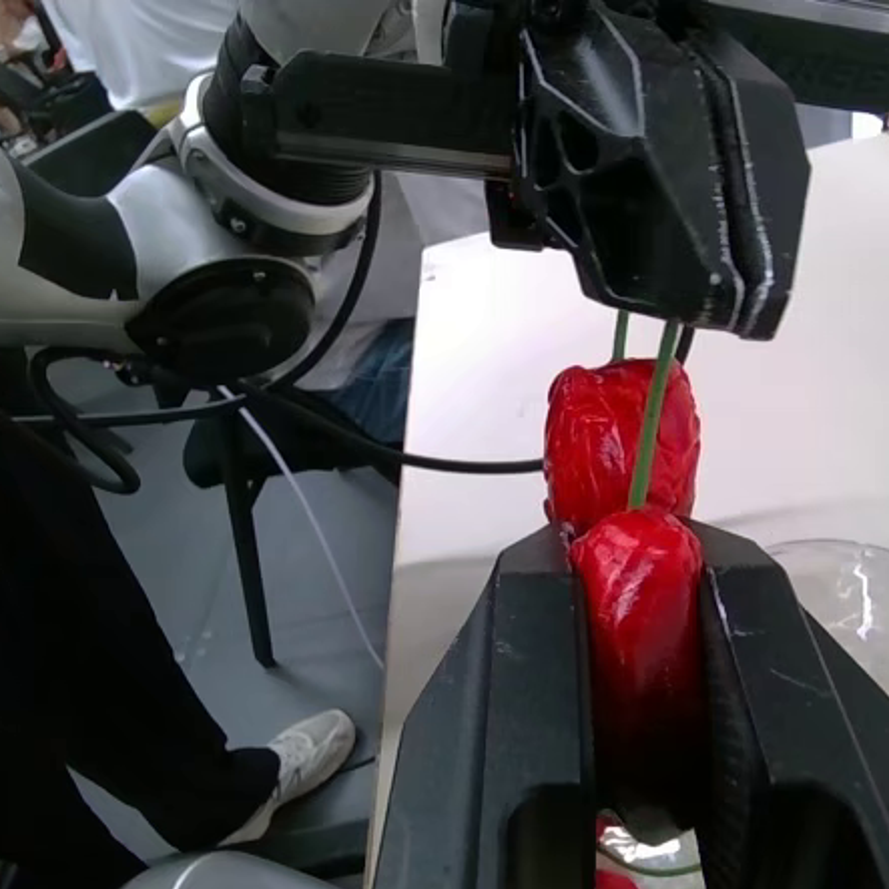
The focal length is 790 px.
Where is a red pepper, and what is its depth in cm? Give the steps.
Pixel: (639, 560)
Endpoints: (630, 510), (668, 810)
Span in pixels = √((668 − 630)² + (810 − 510)²) = 302 px
Physical span ≈ 2.8 cm
Depth = focal length × physical span ÷ span in pixels = 790 × 2.8 ÷ 302 = 7.3 cm
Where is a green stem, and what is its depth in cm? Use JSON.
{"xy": [639, 490], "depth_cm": 8.7}
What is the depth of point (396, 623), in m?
0.341
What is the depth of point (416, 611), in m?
0.343
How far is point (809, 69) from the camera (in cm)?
12.2
